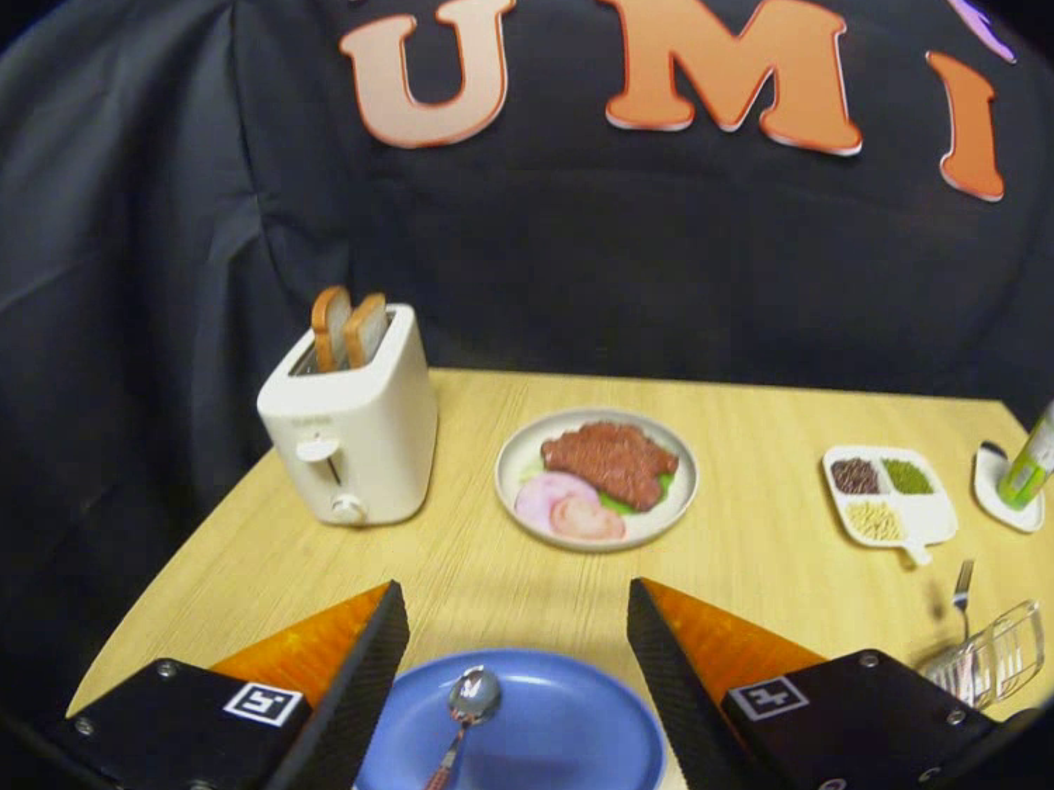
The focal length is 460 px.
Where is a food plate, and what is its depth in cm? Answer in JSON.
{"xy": [552, 501], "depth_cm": 42.3}
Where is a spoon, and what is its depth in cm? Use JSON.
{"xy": [478, 688], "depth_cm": 24.7}
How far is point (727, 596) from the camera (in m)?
0.317
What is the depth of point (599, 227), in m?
0.603
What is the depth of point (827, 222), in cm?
47.9
